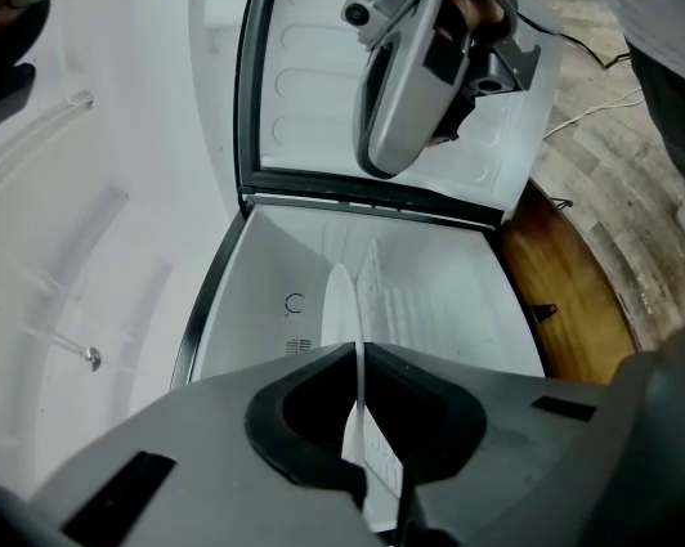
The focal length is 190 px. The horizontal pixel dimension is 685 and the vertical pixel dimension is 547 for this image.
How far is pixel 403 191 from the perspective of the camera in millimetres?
284

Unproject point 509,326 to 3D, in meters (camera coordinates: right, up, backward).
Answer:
(0.295, -0.104, -0.278)

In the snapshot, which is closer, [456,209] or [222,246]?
[222,246]

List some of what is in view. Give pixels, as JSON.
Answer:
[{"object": "plate", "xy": [339, 308]}]

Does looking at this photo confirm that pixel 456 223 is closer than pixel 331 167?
No

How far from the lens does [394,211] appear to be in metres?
0.309

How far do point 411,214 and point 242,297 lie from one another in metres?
0.304

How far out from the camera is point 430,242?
376mm

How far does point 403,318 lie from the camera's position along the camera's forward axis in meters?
0.493

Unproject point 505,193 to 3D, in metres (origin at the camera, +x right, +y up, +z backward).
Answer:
(0.294, 0.139, -0.264)

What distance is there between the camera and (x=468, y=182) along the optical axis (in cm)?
28.6

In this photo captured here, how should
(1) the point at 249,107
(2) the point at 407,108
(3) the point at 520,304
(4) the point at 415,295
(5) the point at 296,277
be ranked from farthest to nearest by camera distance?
(4) the point at 415,295 > (5) the point at 296,277 > (3) the point at 520,304 > (1) the point at 249,107 > (2) the point at 407,108

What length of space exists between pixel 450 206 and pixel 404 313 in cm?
29.8

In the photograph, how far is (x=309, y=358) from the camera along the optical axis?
0.090 m

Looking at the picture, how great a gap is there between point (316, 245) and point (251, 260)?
11.6cm

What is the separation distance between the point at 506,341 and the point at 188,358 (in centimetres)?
46.1

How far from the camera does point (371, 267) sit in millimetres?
400

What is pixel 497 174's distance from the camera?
10.43 inches
